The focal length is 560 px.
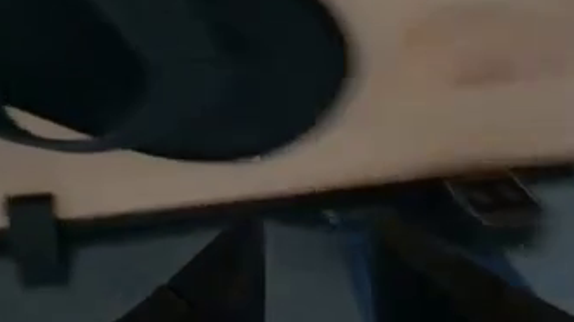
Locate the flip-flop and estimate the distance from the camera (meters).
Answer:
[104, 35], 0.230 meters

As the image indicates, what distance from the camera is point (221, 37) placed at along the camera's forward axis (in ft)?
0.84

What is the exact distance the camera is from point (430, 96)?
33.6 centimetres

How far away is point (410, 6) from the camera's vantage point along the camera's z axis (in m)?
0.30

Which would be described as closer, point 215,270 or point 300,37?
point 215,270

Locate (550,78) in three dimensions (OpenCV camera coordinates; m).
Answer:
(0.162, -0.051, 0.351)

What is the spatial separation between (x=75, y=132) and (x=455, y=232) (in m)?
0.21

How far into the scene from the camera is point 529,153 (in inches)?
14.85

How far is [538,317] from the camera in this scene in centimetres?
6.6

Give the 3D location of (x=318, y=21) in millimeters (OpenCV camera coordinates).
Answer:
(15, -68, 274)

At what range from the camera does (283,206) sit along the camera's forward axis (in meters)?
0.35

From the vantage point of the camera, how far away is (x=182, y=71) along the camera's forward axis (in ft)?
0.76

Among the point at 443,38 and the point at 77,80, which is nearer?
the point at 77,80

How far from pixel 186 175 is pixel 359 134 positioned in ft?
0.34

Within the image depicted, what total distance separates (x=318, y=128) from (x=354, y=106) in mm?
25

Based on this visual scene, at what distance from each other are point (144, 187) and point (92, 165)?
32 mm

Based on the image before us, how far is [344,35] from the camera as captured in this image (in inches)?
11.15

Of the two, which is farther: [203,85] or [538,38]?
[538,38]
